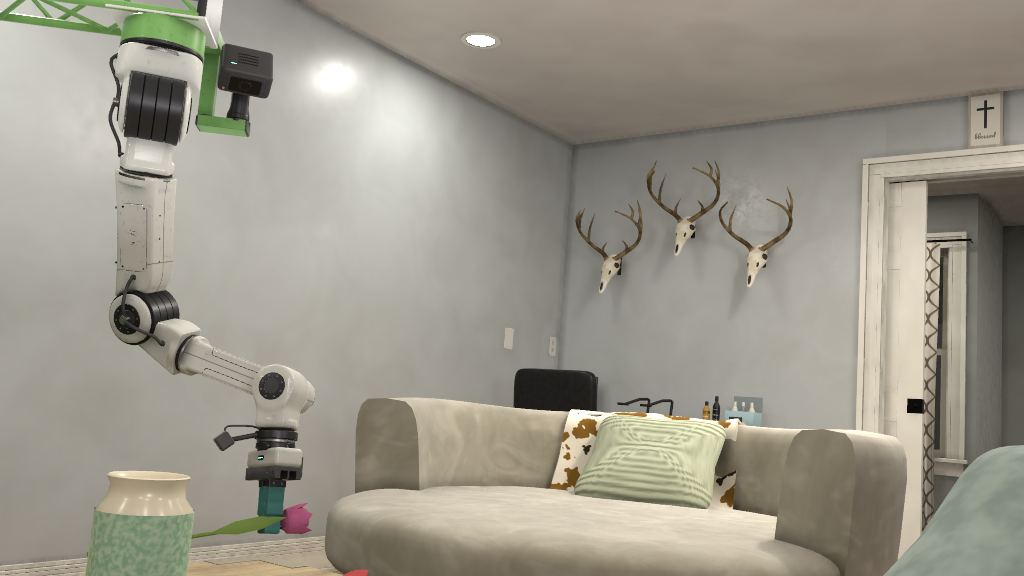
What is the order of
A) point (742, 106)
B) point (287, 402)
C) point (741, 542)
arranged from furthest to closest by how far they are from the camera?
point (742, 106) > point (741, 542) > point (287, 402)

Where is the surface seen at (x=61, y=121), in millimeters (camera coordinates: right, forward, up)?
(-1525, 3096, 564)

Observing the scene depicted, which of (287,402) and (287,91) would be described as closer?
(287,402)

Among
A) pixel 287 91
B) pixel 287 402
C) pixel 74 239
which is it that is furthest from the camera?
pixel 287 91

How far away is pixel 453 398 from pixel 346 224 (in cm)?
114.5

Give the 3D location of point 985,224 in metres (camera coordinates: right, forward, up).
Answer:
(3.301, 6.376, 0.443)

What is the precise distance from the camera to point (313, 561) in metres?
3.954

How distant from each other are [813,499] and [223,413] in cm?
239.7

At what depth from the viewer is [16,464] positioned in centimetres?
295.9

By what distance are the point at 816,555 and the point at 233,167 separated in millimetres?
2665

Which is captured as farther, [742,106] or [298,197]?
[742,106]

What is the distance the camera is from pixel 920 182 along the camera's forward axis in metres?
4.548

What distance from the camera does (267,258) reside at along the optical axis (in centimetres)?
379.5

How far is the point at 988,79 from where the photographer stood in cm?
422.3

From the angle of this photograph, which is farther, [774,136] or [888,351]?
[774,136]

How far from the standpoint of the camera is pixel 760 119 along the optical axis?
16.445 ft

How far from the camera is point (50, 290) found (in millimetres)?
3057

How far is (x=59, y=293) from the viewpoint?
3082 mm

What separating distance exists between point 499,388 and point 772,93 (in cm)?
212.4

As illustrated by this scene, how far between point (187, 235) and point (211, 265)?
15.5 cm

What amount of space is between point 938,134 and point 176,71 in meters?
3.960

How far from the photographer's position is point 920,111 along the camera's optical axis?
455.8cm

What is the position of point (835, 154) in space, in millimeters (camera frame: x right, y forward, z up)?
(1689, 4774, 697)
